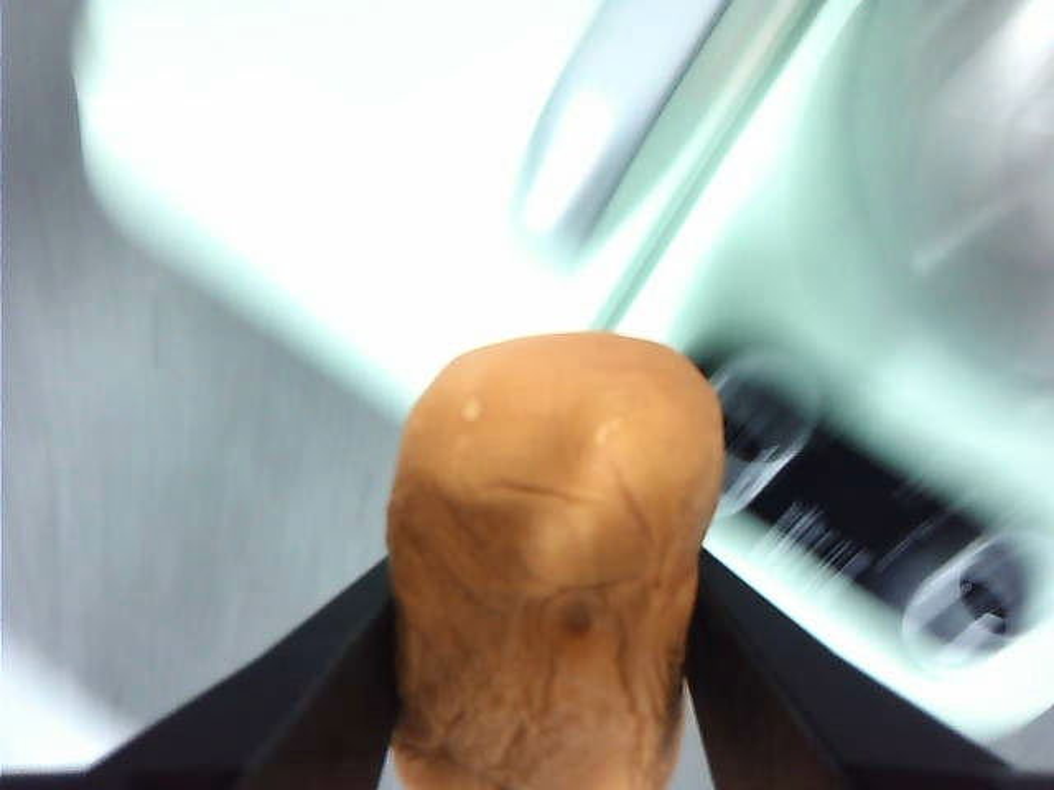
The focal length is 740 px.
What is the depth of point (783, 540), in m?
0.24
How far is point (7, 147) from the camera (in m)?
0.31
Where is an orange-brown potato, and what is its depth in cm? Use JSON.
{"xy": [554, 492], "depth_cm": 8.7}
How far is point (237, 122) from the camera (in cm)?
21.4
